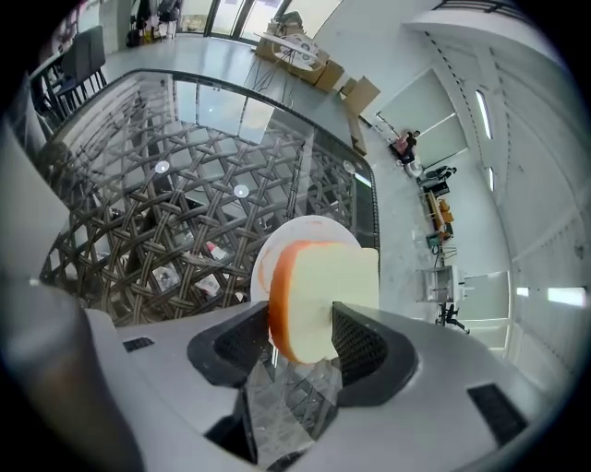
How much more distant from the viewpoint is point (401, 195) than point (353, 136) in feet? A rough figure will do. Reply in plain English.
The front-to-back separation from point (353, 136) back to point (401, 195) is 3 feet.
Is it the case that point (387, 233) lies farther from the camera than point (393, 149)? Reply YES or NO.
NO
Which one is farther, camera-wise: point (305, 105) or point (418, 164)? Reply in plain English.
Of point (305, 105) and point (418, 164), the more distant from the viewpoint is point (418, 164).
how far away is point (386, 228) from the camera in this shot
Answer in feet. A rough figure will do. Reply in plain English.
As far as I can tell, point (386, 228) is 7 feet from the camera.
